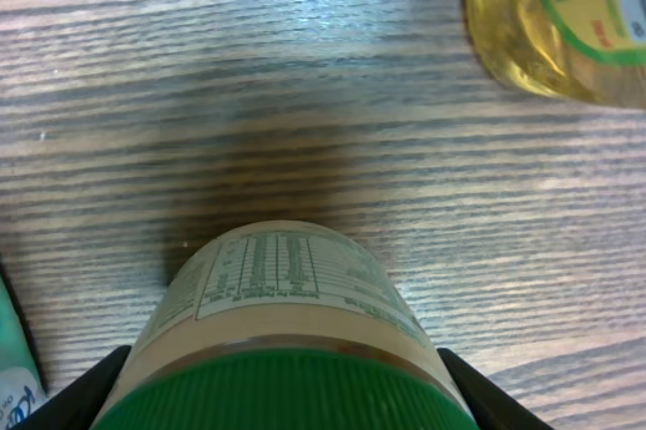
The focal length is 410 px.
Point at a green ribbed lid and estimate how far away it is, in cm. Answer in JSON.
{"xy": [273, 398], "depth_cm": 5.2}
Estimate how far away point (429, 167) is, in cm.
11.0
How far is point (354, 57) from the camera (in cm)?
10.1
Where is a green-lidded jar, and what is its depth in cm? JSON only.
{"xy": [284, 359], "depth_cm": 5.7}
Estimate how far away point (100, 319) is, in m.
0.12
